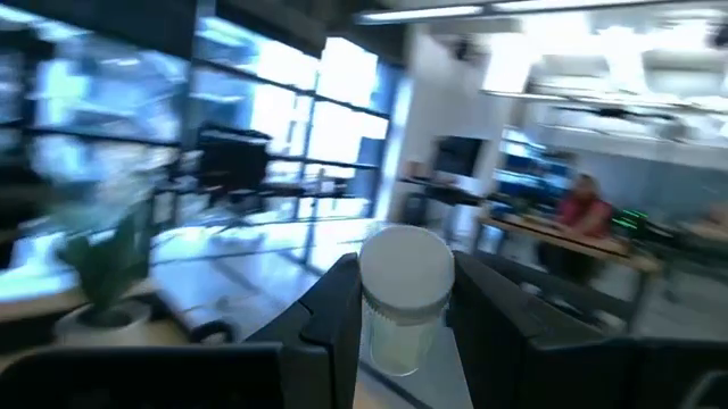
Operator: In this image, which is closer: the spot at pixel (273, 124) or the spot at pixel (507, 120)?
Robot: spot at pixel (273, 124)
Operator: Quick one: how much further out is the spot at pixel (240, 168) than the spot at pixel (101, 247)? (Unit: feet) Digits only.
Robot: 8
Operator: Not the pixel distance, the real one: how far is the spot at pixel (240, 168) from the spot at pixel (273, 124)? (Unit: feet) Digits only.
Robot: 3
